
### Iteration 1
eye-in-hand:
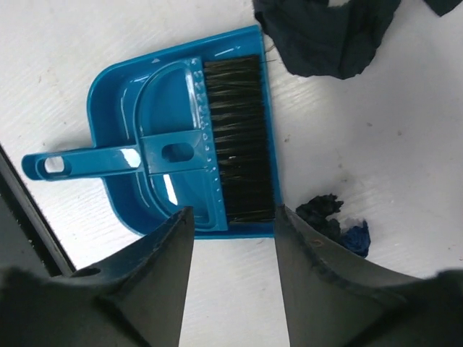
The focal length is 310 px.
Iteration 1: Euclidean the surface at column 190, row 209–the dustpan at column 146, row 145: 0.075 m
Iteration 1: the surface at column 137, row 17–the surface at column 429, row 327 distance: 0.216 m

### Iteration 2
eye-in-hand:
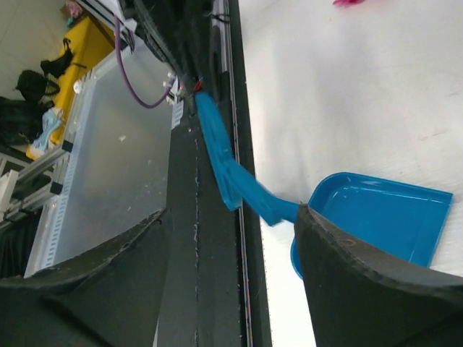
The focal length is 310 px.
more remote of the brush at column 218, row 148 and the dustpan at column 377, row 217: The dustpan
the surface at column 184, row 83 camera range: 0.247 m
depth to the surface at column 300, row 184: 0.359 m
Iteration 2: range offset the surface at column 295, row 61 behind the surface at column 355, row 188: 0.127 m

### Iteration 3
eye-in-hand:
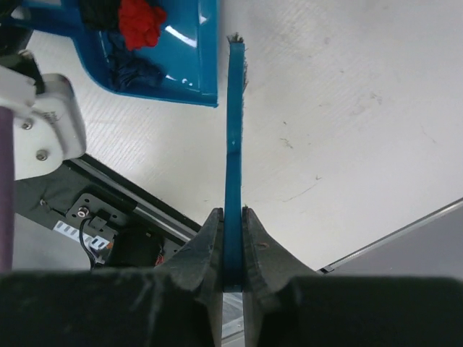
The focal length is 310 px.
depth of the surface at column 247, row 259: 0.087 m

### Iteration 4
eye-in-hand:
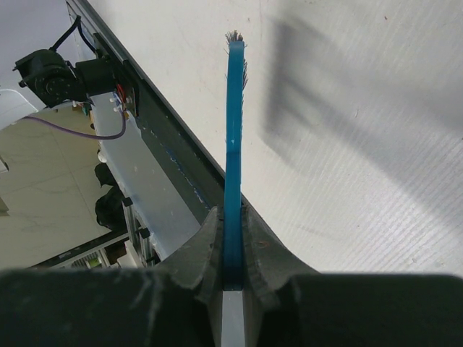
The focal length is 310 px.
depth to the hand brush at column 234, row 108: 0.143 m
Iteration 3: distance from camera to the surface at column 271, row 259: 0.083 m
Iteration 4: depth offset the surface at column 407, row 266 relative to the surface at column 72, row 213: -2.551 m

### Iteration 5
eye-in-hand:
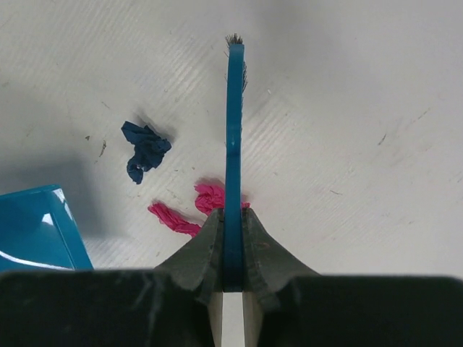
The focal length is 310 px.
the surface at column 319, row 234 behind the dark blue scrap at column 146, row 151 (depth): 0.059 m
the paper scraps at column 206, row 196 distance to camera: 0.309 m
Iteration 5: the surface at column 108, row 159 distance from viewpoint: 0.298 m

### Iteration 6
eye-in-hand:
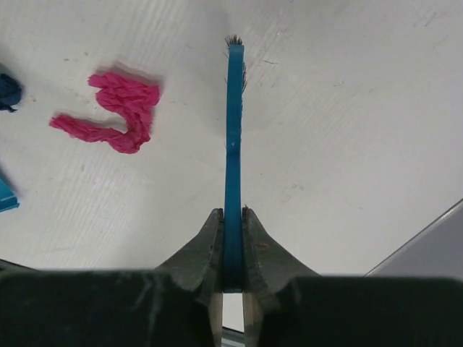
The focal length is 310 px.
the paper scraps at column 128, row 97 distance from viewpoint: 0.263 m
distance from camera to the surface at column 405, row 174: 0.333 m
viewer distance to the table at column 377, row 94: 0.279 m
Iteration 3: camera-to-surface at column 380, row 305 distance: 0.031 m
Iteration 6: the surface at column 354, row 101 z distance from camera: 0.281 m
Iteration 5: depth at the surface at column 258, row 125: 0.288 m
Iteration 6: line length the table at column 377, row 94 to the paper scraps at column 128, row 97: 0.220 m
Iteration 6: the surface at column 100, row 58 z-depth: 0.247 m
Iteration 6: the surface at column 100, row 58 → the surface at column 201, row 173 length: 0.135 m
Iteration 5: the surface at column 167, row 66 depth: 0.266 m
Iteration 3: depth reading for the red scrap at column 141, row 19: 0.243 m
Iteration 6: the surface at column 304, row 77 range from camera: 0.266 m
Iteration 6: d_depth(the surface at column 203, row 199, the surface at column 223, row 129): 0.044 m
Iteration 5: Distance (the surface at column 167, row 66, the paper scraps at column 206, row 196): 0.126 m
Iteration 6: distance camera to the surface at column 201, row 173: 0.314 m
